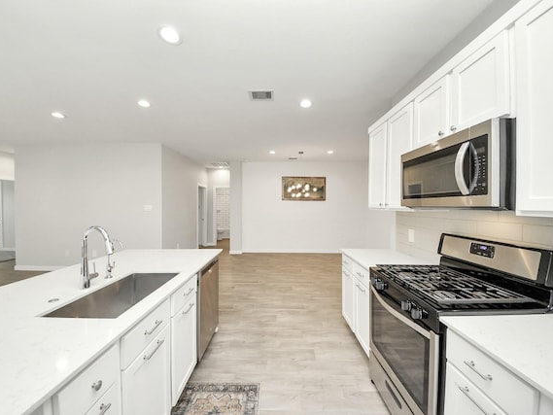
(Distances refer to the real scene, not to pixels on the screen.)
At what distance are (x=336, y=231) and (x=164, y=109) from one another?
5.28m

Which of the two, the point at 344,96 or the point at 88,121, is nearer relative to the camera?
the point at 344,96

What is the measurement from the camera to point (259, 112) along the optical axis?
10.7 ft

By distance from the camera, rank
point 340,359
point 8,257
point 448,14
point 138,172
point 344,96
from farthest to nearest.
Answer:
1. point 8,257
2. point 138,172
3. point 344,96
4. point 340,359
5. point 448,14

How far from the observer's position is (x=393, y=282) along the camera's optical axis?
60.6 inches

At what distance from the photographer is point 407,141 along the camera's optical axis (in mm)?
1913

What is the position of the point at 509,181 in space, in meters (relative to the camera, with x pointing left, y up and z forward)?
(-1.05, 0.12, 1.10)

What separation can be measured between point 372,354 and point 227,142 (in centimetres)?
421

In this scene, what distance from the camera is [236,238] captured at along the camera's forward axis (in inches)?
270

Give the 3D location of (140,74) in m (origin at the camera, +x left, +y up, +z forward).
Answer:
(1.30, 1.27, 2.31)

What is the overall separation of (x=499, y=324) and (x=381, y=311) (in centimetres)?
73

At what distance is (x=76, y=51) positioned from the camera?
78.0 inches

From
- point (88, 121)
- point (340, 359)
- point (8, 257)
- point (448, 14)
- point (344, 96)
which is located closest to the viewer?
point (448, 14)

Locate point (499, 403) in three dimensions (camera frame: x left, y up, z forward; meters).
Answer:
(-0.77, -0.68, 0.84)

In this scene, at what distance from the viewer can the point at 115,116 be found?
11.3 feet

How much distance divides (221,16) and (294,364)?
108 inches

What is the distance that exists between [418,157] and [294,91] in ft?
5.08

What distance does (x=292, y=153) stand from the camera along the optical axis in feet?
19.0

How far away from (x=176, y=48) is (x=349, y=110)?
2.16 m

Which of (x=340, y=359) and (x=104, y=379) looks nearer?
(x=104, y=379)

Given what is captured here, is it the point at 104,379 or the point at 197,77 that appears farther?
the point at 197,77

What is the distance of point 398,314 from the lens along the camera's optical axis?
56.3 inches

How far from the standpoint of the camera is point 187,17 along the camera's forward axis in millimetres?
1602
